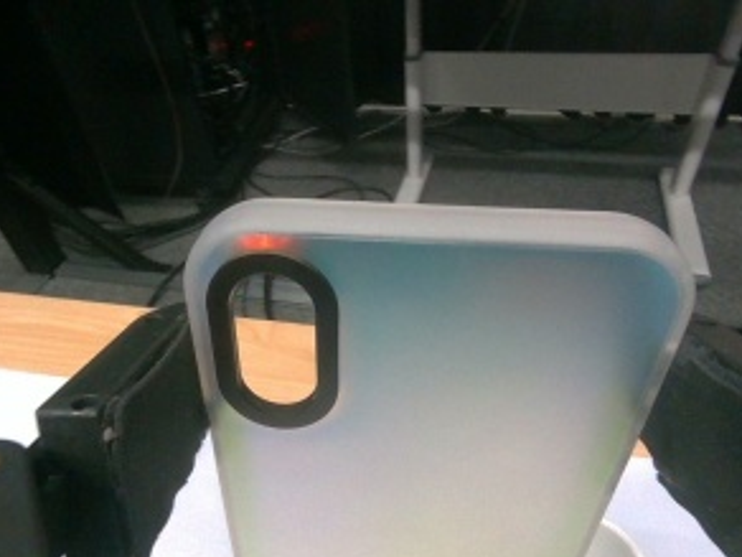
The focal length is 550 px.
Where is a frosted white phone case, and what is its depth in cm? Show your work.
Location: (418, 492)
Endpoints: (207, 404), (649, 404)
Size in pixels = 649 - 207 = 442 px
Physical size: about 6.7 cm
Depth = focal length * physical size / size in pixels = 550 * 6.7 / 442 = 8.3 cm
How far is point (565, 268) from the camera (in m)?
0.071
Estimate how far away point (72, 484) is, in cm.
6.7
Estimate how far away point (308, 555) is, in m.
0.102
